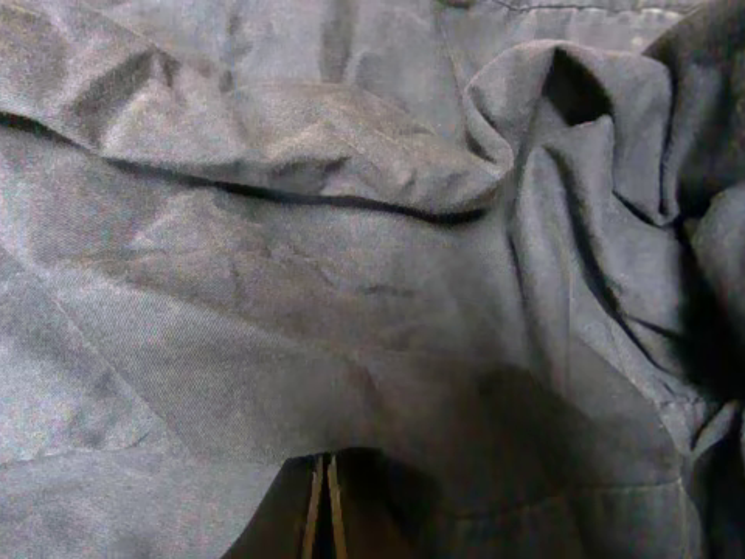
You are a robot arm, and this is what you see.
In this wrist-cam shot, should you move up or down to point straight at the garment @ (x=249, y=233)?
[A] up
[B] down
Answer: A
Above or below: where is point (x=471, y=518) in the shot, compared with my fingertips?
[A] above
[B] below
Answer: B
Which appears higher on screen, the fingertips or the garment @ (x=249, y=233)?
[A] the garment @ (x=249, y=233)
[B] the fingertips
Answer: A
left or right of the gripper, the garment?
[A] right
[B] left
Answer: B
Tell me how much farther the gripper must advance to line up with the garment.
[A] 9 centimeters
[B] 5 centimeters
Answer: B
